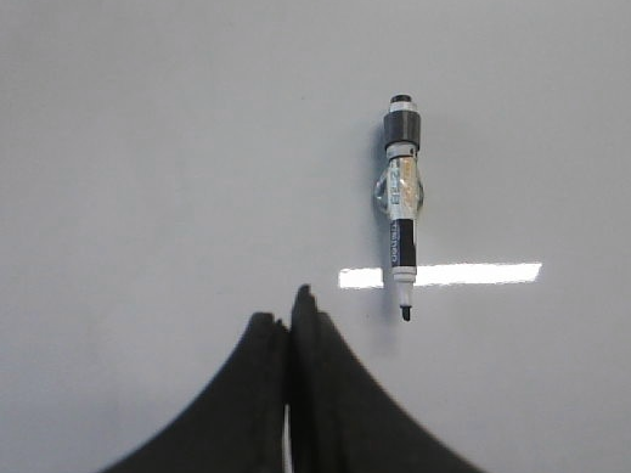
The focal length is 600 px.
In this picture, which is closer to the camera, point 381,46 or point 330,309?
point 330,309

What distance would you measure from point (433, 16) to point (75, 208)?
27.0 centimetres

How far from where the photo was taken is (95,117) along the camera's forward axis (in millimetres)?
392

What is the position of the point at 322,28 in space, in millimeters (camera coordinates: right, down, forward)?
(5, -142, 407)

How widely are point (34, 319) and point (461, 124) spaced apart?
296 mm

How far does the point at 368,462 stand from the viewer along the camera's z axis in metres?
0.066

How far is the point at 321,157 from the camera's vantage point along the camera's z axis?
0.390 m

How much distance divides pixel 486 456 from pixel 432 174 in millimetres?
172

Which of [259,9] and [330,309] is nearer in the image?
[330,309]

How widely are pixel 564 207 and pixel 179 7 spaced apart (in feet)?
0.947

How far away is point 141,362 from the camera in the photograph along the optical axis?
0.361 meters

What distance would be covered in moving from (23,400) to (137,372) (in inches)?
2.69

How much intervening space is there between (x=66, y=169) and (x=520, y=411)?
1.047 ft

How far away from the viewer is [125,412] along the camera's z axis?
13.98 inches

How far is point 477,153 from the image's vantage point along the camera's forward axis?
392 millimetres

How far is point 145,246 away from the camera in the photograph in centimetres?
37.6

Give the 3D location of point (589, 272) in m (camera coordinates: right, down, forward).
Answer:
(0.168, 0.022, 0.380)

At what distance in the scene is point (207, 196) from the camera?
38.3 centimetres

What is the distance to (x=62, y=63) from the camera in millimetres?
401

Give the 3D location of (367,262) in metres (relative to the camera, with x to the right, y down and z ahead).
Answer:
(0.033, 0.016, 0.377)
